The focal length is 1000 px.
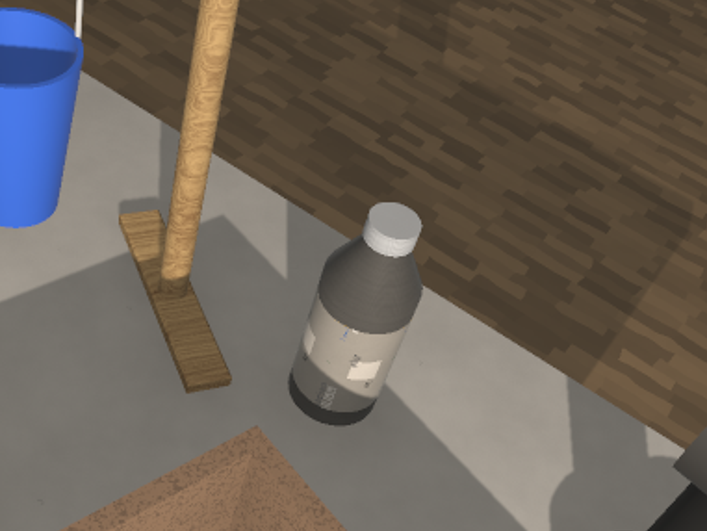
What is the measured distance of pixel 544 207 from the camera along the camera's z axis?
2221 mm

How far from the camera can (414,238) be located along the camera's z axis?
0.554 m

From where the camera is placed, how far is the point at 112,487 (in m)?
0.568

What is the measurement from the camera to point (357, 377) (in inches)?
23.92

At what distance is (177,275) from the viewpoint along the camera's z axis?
651 millimetres

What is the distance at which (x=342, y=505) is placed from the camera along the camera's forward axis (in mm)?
600

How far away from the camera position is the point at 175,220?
0.618m

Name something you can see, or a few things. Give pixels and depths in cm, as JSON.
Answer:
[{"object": "cup", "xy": [8, 117], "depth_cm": 47.4}, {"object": "bottle", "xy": [359, 318], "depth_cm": 57.2}]
